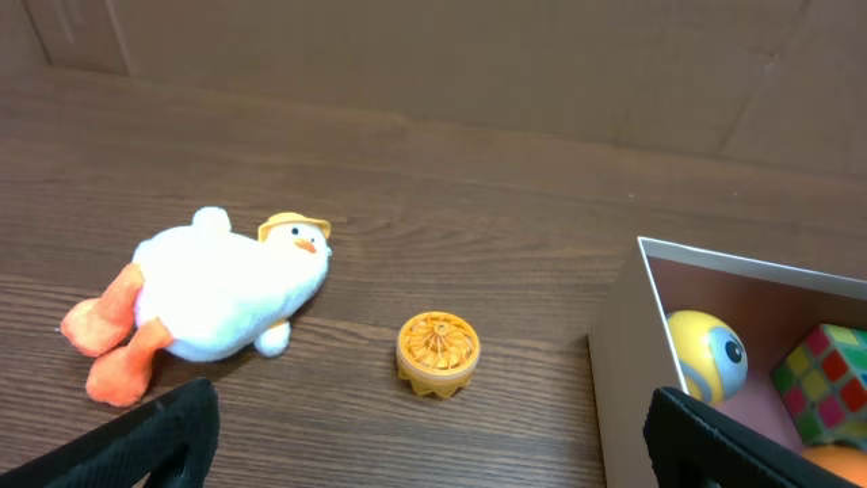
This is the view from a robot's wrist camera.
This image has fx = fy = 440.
Operator: Which side of the yellow-green ball do I nudge, right or left, so it ends up farther from the middle of the image?
Robot: Left.
Operator: Does hugging the right side of the frame give less or more clearance from the duck than hugging the left side?
Robot: More.
Operator: From the camera's view, which way would the coloured puzzle cube at pixel (820, 374) have to be slid to move it away from the gripper, left or right?
Robot: Right.
Operator: With the picture turned half a revolution, where would the gripper lie relative to the yellow-green ball, right or left?
Robot: Right.
Operator: Pushing the yellow disc in a straight line until it touches the coloured puzzle cube at pixel (820, 374): which way does the yellow disc travel in the camera's view, right or left?
Robot: Right.
Operator: If the gripper visits the duck and then comes home, is the outward part of the trip rightward as seen from the wrist camera?
Robot: No.
